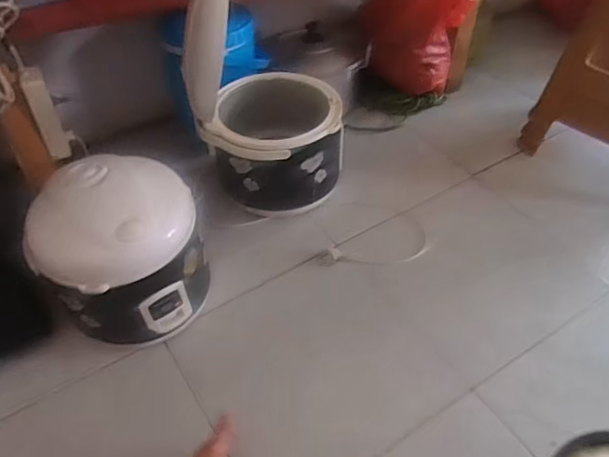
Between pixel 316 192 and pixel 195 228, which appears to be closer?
pixel 195 228

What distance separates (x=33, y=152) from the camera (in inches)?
38.89

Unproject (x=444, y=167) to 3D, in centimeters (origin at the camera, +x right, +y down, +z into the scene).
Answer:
(36.0, -15.5, 135.2)

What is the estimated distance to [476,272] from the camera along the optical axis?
3.336ft

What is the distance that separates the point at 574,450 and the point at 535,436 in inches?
5.71

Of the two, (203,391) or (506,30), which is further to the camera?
(506,30)

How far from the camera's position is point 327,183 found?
1.13 meters

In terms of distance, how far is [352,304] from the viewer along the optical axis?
1.01m

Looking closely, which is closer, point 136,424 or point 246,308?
point 136,424

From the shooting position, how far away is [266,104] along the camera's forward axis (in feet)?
3.69

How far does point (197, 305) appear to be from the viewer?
946mm

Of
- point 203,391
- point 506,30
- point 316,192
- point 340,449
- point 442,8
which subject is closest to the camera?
point 340,449

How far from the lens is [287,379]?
2.954 feet

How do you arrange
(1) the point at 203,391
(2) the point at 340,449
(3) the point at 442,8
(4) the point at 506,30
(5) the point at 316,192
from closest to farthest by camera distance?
(2) the point at 340,449
(1) the point at 203,391
(5) the point at 316,192
(3) the point at 442,8
(4) the point at 506,30

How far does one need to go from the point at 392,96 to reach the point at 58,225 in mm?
947

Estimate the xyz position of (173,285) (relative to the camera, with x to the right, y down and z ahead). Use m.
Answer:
(-0.217, 0.097, 0.885)

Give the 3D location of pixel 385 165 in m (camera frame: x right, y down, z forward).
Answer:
(0.212, -0.162, 1.371)

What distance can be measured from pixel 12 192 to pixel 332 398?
2.583ft

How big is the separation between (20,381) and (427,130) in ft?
3.58

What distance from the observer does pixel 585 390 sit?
0.87m

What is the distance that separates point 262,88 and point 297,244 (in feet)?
1.10

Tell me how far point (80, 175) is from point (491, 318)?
757 millimetres

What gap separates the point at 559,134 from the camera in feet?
3.94
